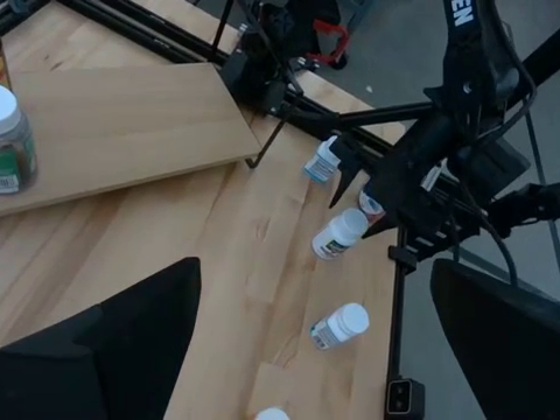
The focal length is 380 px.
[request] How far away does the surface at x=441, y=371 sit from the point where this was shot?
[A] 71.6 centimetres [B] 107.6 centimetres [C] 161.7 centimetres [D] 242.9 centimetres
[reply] [C]
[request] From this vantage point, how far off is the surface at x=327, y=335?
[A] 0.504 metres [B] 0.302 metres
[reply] [A]
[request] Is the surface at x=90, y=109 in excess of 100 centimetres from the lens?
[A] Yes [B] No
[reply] [B]
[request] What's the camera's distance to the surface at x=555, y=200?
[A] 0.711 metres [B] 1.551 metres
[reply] [A]
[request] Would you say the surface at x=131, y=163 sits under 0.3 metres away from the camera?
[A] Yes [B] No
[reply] [B]
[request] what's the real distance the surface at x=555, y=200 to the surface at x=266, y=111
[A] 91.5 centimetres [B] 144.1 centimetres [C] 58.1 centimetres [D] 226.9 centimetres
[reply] [C]
